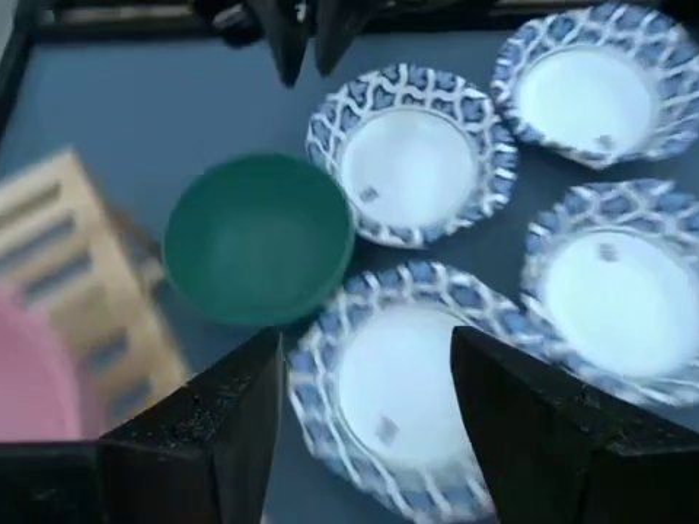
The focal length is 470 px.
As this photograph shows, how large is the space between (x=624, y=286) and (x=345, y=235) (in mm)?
246

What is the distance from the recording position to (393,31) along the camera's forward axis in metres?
0.534

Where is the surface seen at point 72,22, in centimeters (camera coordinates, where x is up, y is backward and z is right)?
(27.9, -52.9, -32.3)

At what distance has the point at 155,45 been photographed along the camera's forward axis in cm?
53.9

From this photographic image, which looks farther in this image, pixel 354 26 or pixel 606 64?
pixel 606 64

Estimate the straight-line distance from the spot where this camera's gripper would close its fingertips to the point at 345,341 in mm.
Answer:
268

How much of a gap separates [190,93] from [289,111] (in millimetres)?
116

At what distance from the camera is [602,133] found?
18.00 inches

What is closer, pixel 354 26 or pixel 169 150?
pixel 354 26

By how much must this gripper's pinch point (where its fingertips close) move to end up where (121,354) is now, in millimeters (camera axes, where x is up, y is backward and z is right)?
(-28, -128, -123)

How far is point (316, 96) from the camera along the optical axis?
0.503m

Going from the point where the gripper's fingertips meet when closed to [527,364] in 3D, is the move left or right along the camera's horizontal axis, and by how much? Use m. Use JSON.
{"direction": "right", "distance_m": 0.028}

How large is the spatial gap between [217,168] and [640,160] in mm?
394

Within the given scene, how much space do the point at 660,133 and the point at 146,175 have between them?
0.495m

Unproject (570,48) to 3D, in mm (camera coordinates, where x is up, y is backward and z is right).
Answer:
(211, -476, 218)

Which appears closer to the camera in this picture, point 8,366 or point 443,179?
point 8,366

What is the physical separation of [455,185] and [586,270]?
5.33 inches

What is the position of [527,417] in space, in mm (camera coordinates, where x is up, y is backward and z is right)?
(-24, -74, 28)

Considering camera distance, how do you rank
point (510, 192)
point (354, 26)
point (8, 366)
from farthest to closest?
point (510, 192)
point (354, 26)
point (8, 366)

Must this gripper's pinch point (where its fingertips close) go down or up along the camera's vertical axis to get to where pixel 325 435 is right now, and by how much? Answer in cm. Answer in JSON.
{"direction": "down", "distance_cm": 10.6}

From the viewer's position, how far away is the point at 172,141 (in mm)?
486

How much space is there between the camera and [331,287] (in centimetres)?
36.0

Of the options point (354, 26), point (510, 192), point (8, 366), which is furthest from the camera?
point (510, 192)

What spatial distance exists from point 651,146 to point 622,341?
18.5 centimetres

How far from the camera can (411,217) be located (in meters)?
0.440

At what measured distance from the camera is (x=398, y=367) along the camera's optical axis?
1.273 feet

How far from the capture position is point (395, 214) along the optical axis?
1.450ft
